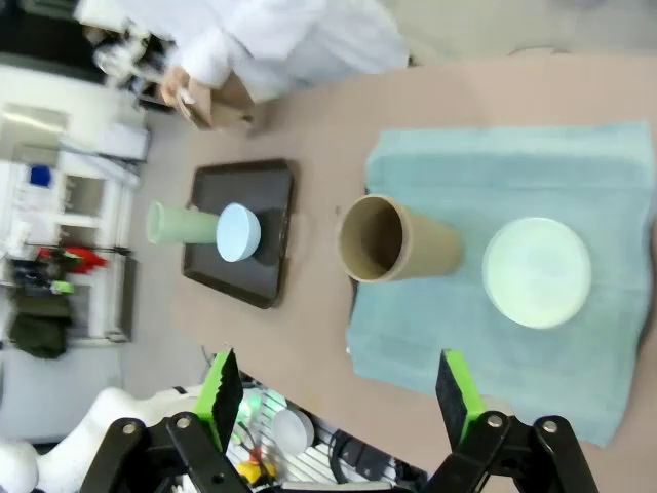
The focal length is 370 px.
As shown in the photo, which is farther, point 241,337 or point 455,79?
point 241,337

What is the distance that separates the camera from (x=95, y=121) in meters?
3.343

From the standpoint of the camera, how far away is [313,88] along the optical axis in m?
0.665

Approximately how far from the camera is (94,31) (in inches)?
106.06

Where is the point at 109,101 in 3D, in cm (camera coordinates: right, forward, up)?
(-244.7, 340.2, 170.3)

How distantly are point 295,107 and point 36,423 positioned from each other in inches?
180.41

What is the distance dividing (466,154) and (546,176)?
0.351 feet

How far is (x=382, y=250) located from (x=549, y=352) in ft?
0.774

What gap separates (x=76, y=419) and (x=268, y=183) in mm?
4460

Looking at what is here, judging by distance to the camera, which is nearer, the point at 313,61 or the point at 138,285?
the point at 313,61

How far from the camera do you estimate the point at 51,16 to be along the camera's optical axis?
2.646 meters

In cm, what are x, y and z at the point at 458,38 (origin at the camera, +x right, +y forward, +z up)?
(56.5, 137.8, 94.6)

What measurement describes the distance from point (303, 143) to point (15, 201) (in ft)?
12.619

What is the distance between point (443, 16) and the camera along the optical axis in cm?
141.9

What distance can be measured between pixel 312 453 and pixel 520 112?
0.824m

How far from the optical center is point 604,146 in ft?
1.071

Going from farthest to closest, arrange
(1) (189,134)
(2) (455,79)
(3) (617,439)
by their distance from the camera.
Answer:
(1) (189,134), (2) (455,79), (3) (617,439)

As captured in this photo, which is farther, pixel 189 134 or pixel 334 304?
pixel 189 134

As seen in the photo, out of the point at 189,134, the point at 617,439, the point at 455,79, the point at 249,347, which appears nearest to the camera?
the point at 617,439

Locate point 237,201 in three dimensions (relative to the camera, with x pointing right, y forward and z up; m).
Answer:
(-0.203, 0.802, 0.116)

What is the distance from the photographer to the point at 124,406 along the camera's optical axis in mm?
751

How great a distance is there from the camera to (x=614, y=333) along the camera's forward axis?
12.55 inches

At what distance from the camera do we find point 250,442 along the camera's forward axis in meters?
0.916
